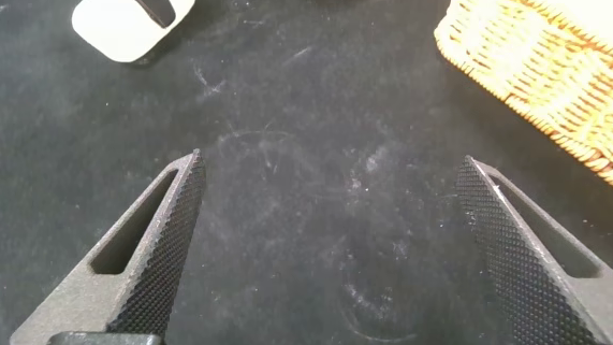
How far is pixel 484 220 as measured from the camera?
0.109 m

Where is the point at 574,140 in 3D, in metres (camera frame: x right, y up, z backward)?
(0.147, 0.018, -0.191)

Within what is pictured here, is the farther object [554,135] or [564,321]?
[554,135]

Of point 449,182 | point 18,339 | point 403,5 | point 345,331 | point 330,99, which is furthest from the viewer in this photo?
point 403,5

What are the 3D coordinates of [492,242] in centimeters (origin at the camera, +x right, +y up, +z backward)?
(5.6, -2.1, -10.4)

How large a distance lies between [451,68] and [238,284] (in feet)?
0.614

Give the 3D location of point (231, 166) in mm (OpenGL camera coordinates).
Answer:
(-46, 4, -215)

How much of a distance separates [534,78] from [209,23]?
21.9 centimetres

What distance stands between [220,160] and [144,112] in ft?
0.228

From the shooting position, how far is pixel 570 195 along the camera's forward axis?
0.188m

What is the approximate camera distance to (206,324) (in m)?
0.180

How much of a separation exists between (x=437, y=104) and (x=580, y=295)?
0.162 metres

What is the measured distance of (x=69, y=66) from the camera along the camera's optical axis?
262 mm

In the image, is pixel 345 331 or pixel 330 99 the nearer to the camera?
pixel 345 331

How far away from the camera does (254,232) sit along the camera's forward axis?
7.76 inches

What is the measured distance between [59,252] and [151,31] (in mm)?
163

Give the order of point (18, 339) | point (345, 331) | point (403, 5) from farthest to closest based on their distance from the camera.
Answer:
1. point (403, 5)
2. point (345, 331)
3. point (18, 339)

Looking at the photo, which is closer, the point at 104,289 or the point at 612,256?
the point at 104,289

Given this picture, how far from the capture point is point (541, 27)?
167 millimetres

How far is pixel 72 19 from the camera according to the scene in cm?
28.2

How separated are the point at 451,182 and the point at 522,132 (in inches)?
2.12

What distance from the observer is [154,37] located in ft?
0.847

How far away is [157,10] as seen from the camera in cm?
21.5
